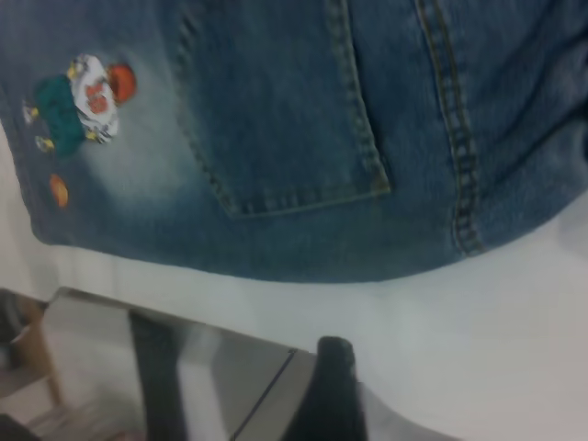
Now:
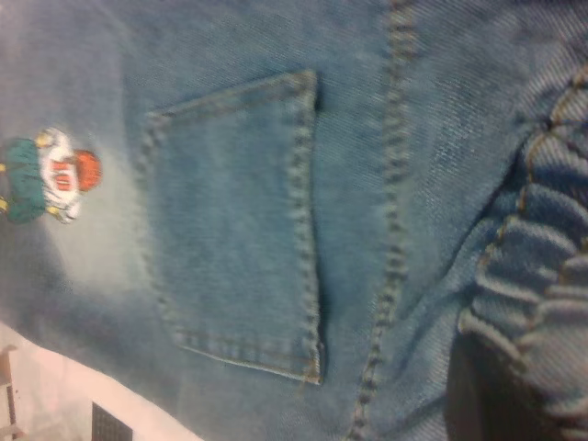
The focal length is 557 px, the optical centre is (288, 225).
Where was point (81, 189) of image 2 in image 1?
[118, 104]
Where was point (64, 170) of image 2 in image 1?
[99, 92]
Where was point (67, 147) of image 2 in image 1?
[99, 68]
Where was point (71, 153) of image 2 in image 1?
[103, 74]
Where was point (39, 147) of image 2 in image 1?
[71, 78]
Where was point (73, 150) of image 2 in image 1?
[105, 69]
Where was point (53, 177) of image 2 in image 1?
[89, 103]
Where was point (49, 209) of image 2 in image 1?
[88, 136]
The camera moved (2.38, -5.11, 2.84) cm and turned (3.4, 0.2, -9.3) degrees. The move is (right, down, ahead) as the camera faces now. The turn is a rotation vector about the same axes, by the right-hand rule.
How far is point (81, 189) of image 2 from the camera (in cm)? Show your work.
Same point in image 1: (118, 104)
Lens distortion: small
With the camera's turn undone = (118, 104) rotated by (-3.4, -0.2, 9.3) degrees = (137, 112)
Parallax in y = 112 − 189 = -77 px
Pixels from centre = 112 − 225 = -113 px
Depth = (focal length × move down − pixels from centre × move ahead) / parallax = (557 × (-5.11) − (-113) × 2.84) / (-77) = (-2846.27 − (-320.92)) / (-77) = -2525.35 / (-77) = 32.8 cm
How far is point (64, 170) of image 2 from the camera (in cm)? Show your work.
Same point in image 1: (99, 92)
Lens distortion: small
With the camera's turn undone = (99, 92) rotated by (-3.4, -0.2, 9.3) degrees = (120, 98)
Parallax in y = 98 − 170 = -72 px
Pixels from centre = 98 − 225 = -127 px
Depth = (focal length × move down − pixels from centre × move ahead) / parallax = (557 × (-5.11) − (-127) × 2.84) / (-72) = (-2846.27 − (-360.68)) / (-72) = -2485.59 / (-72) = 34.5 cm
